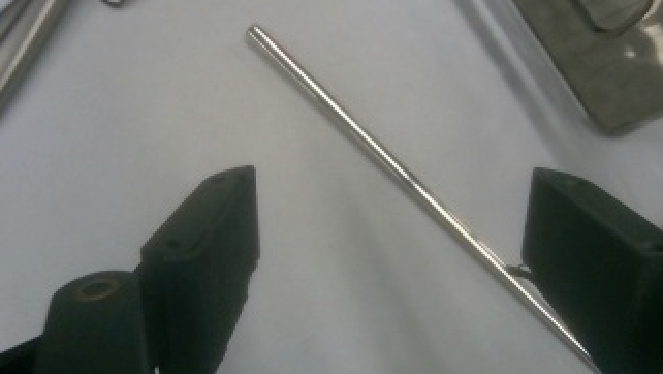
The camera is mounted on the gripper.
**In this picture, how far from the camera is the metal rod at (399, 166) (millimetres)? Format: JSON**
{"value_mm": 180}

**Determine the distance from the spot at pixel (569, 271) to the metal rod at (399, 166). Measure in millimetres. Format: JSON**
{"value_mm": 101}

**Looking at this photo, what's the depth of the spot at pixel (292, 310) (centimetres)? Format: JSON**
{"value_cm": 16.7}

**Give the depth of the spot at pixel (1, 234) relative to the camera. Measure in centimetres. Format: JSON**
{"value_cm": 16.8}

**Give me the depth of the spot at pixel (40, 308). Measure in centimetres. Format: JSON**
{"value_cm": 16.3}

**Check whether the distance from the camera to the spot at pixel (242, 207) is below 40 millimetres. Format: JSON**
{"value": false}

